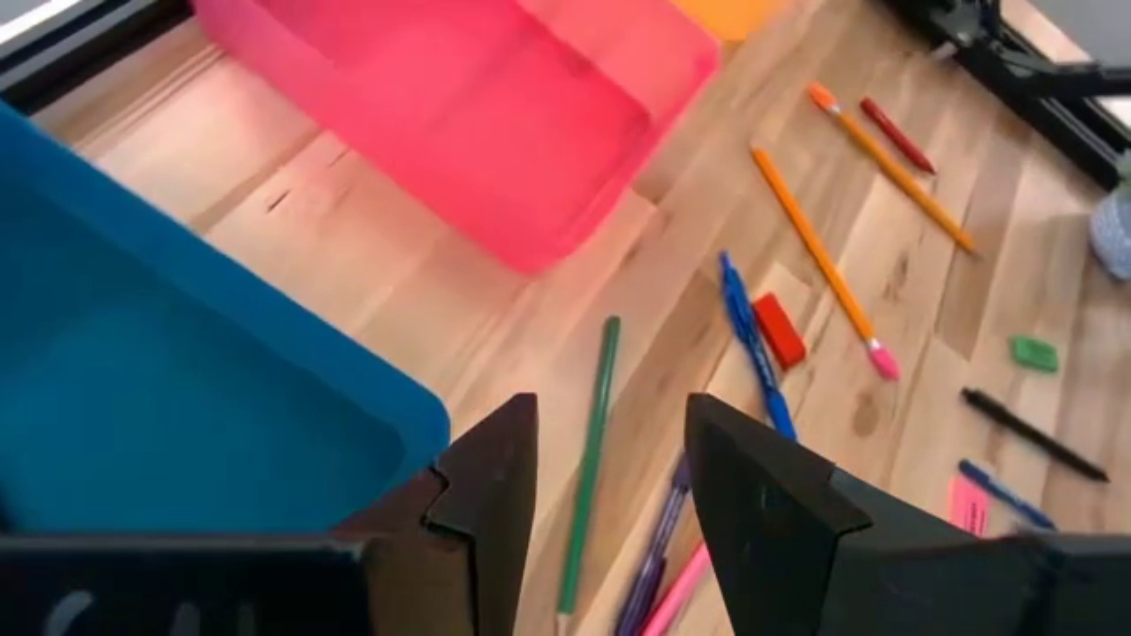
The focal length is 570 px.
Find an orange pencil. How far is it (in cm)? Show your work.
Location: (819, 90)
Endpoints: (810, 85), (972, 250)
Size in the image = sqrt((972 - 810)^2 + (250 - 85)^2) = 231 px
Actual size: about 19.3 cm
Distance from the camera = focal length * actual size / size in the image = 570 * 19.3 / 231 = 47.6 cm
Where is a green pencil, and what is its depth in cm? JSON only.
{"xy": [598, 412], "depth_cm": 32.2}
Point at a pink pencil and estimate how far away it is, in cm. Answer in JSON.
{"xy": [677, 598], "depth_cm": 30.2}
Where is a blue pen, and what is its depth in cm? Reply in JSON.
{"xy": [739, 311], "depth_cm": 37.3}
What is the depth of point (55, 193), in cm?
26.0
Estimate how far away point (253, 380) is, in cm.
27.0
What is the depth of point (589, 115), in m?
0.39
